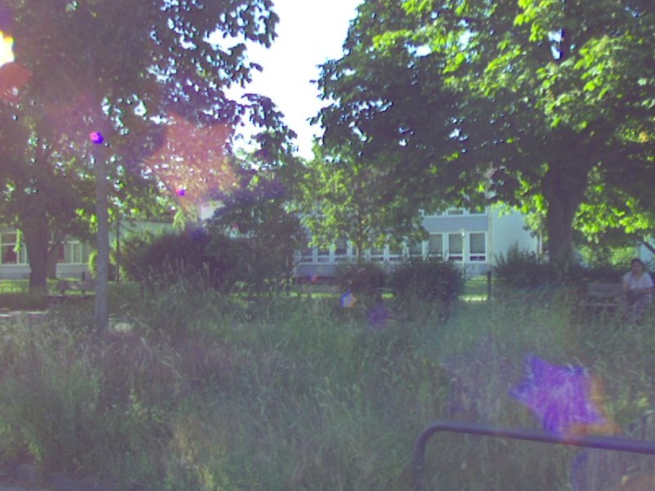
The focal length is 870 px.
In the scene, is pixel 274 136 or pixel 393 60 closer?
pixel 274 136

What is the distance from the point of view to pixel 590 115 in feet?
43.3

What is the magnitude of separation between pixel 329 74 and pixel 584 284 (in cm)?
613

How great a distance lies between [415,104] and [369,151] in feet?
3.90

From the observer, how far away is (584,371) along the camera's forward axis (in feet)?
23.4

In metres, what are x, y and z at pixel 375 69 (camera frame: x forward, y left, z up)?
(15.76, -0.85, 3.10)

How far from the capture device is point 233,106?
10508 mm

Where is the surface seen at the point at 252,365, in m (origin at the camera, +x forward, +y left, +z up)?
(7.82, 0.69, -1.05)

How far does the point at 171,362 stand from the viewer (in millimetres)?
7916

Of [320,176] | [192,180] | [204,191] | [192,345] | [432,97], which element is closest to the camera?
[192,345]

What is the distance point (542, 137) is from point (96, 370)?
965cm

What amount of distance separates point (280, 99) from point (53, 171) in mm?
19791

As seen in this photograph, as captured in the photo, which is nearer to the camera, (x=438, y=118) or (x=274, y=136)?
(x=274, y=136)

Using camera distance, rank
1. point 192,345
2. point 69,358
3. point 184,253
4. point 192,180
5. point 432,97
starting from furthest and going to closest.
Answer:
point 192,180, point 184,253, point 432,97, point 192,345, point 69,358

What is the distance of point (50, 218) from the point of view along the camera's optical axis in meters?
25.4

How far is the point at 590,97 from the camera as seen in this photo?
13.4 m

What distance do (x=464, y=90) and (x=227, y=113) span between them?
19.5ft

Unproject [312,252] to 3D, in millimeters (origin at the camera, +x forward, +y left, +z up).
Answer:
(21266, 413, -174)

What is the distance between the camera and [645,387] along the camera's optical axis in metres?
6.50

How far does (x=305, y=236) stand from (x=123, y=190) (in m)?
10.7

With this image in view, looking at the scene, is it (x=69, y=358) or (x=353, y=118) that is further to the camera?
(x=353, y=118)

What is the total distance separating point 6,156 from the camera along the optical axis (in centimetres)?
2549

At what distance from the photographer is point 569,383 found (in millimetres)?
7043
